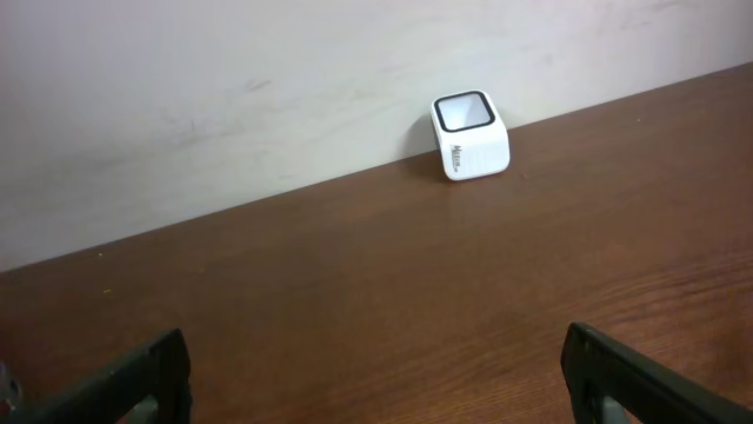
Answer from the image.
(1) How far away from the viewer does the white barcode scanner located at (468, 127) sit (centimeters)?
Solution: 51.2 cm
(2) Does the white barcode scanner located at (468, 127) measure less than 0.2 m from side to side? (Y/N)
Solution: Y
